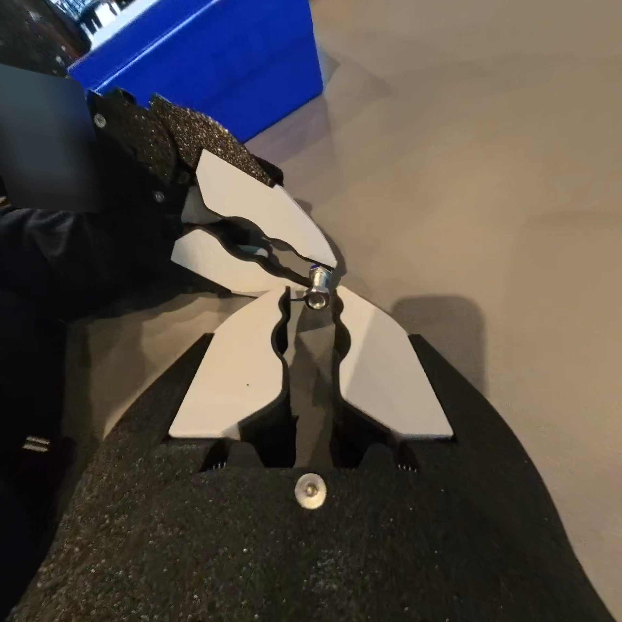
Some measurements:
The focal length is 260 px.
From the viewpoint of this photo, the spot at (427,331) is 147 mm away.
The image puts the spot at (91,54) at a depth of 332 mm.
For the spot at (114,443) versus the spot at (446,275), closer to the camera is the spot at (114,443).
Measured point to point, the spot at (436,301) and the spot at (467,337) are 26 mm apart.
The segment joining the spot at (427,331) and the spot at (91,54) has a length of 517 mm.
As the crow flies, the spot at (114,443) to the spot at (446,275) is 168 mm.
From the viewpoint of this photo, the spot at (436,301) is 153 mm away.
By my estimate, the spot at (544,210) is 153 mm from the camera.
